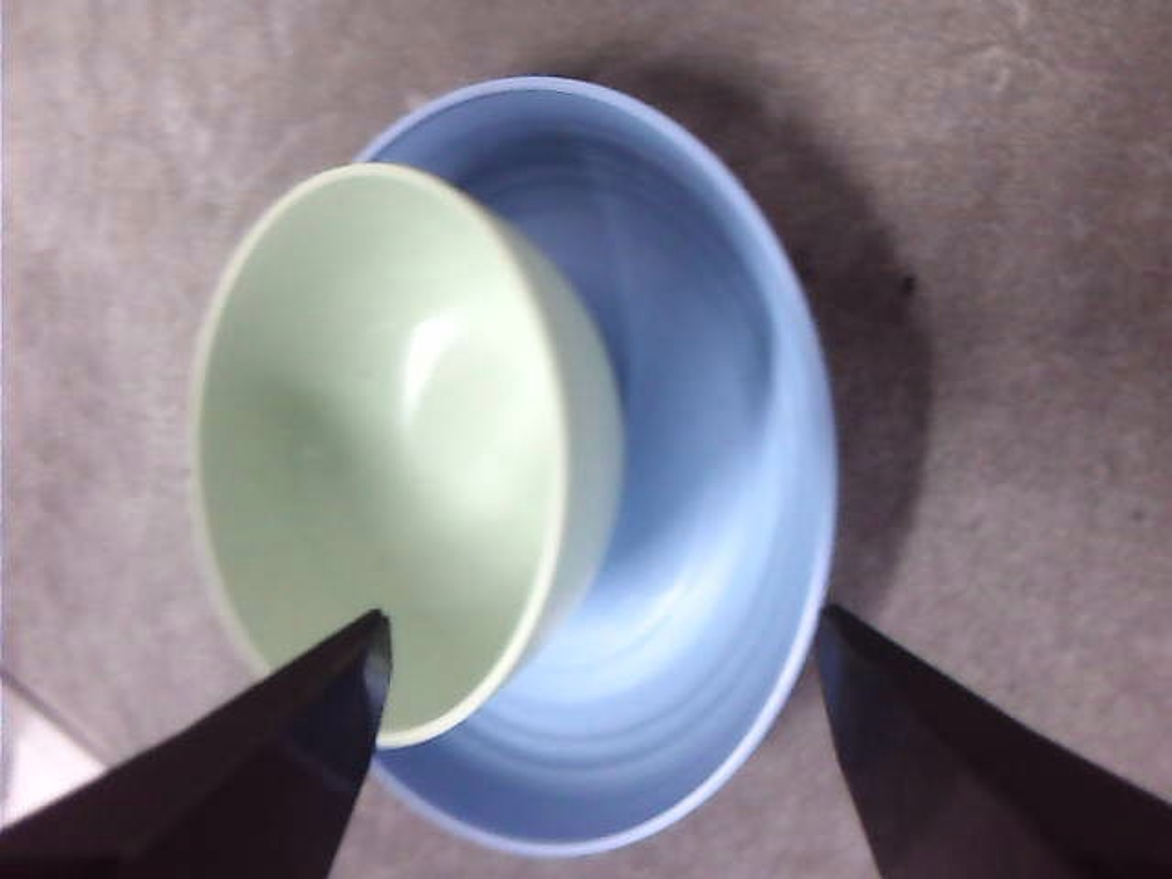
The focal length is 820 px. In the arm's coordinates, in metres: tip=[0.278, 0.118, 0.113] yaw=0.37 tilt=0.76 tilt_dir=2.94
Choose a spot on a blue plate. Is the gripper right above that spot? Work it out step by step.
Blue plate: at (649, 696)
Going straight down, the gripper lands at: (808, 579)
Gap right in the picture ≈ -0.049 m
Gap up in the picture ≈ -0.037 m
Picture right, in the arm's axes = (cos(yaw), sin(yaw)) = (cos(0.37), sin(0.37)) = (0.932, 0.362)
Picture up, in the arm's axes = (-sin(yaw), cos(yaw)) = (-0.362, 0.932)
Move = gap right · picture right + gap up · picture up = -0.049 · (0.932, 0.362) + (-0.037) · (-0.362, 0.932) = (-0.032, -0.052) m
Goal = tip + move = (0.278, 0.118) + (-0.032, -0.052) = (0.246, 0.066) m
Distance to move = √((-0.032)² + (-0.052)²) = 0.061 m
Lined up (within 0.02 m)? 0.061 ≥ 0.02, so no
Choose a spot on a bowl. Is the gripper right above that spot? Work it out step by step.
Bowl: at (409, 431)
Going straight down, the gripper lands at: (808, 579)
Gap right in the picture ≈ -0.135 m
Gap up in the picture ≈ 0.033 m
Picture right, in the arm's axes = (cos(yaw), sin(yaw)) = (cos(0.37), sin(0.37)) = (0.932, 0.362)
Picture up, in the arm's axes = (-sin(yaw), cos(yaw)) = (-0.362, 0.932)
Move = gap right · picture right + gap up · picture up = -0.135 · (0.932, 0.362) + 0.033 · (-0.362, 0.932) = (-0.138, -0.018) m
Goal = tip + move = (0.278, 0.118) + (-0.138, -0.018) = (0.140, 0.100) m
Distance to move = √((-0.138)² + (-0.018)²) = 0.139 m
Lined up (within 0.02 m)? 0.139 ≥ 0.02, so no
